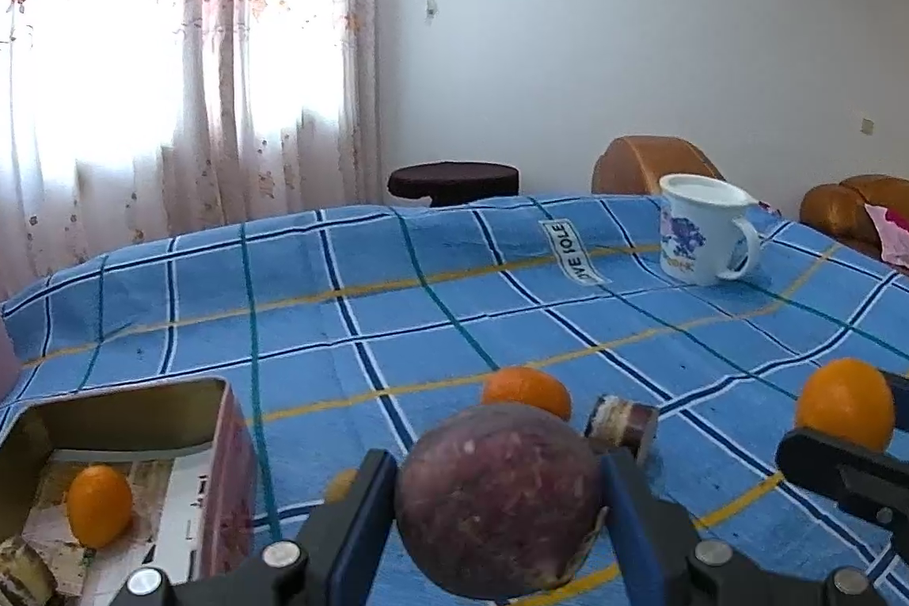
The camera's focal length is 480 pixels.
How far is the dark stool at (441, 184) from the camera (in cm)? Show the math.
True size ≈ 58.1 cm
Edge pixels: (388, 184), (518, 184)
Size in pixels = 518 - 388 = 130 px
Depth = focal length × true size / size in pixels = 480 × 58.1 / 130 = 214.5 cm
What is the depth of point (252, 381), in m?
0.293
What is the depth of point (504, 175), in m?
2.076
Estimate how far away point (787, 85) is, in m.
2.037
